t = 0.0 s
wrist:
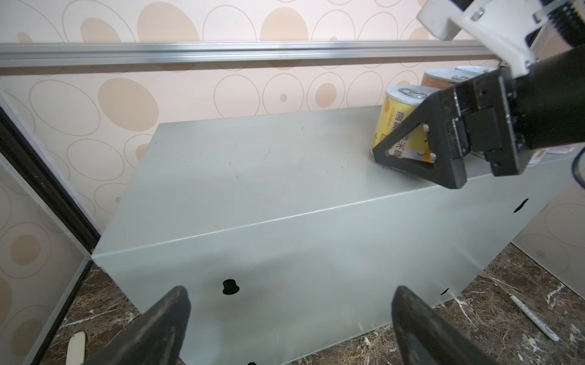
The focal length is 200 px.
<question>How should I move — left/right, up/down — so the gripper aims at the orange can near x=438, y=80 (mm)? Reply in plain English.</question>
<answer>195 mm to the right and 78 mm up in the gripper frame.</answer>
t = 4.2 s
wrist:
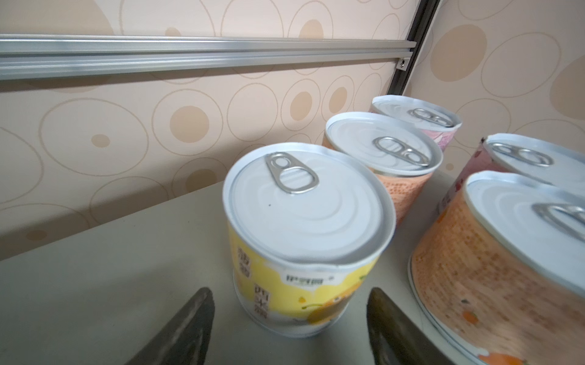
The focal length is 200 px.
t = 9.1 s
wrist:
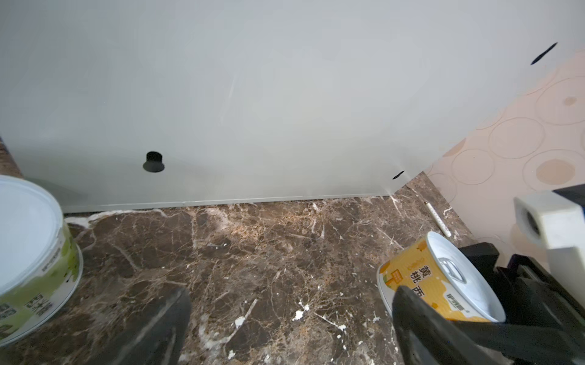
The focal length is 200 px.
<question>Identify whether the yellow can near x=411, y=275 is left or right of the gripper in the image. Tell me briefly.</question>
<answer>The answer is right.</answer>
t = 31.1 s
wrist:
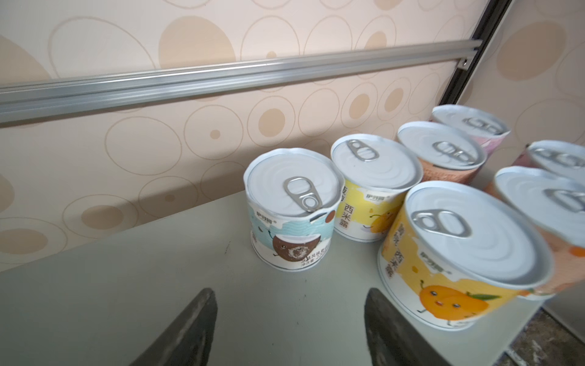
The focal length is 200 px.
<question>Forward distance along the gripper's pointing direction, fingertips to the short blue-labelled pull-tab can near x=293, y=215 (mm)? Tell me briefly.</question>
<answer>46 mm in the pointing direction.</answer>
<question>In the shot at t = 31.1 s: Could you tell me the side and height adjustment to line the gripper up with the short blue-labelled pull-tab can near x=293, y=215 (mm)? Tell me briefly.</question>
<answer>Approximately 3 mm to the right and 12 mm up.</answer>
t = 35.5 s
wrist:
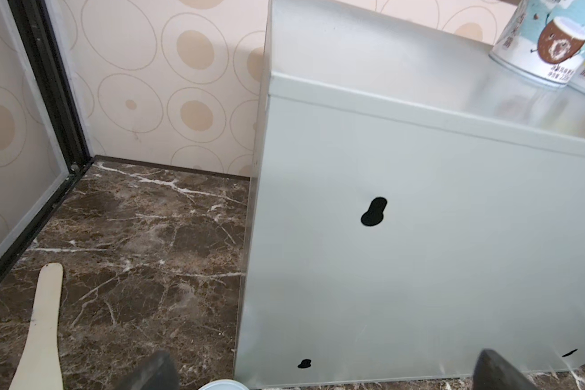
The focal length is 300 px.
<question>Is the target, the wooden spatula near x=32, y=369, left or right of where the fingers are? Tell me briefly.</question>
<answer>I'd say left.</answer>
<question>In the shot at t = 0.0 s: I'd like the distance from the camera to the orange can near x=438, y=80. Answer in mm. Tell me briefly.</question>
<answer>The orange can near x=438, y=80 sits about 264 mm away.</answer>
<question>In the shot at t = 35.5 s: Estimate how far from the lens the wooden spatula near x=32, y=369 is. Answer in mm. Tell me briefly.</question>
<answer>The depth is 315 mm.</answer>
